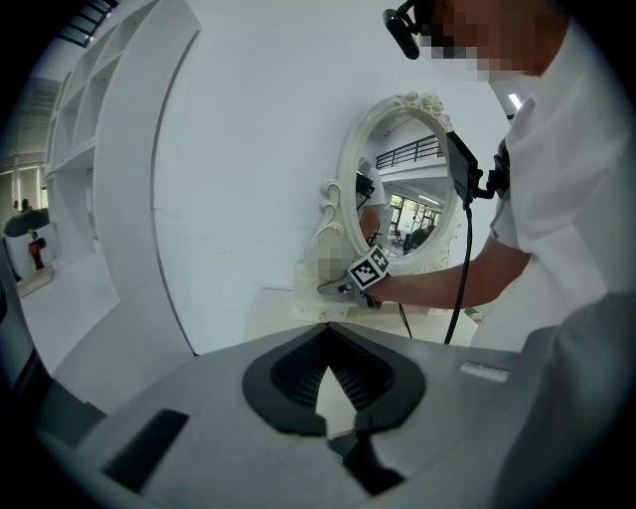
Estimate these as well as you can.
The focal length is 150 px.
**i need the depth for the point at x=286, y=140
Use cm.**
40.9 cm.

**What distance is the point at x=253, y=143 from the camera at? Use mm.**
Roughly 403 mm from the viewpoint.

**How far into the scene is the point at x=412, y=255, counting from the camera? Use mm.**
I'd say 622 mm.

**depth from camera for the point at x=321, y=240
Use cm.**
It's 49.1 cm away.

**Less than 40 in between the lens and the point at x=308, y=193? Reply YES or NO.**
YES

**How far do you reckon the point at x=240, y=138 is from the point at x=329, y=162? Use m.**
Roughly 0.310 m in a straight line.

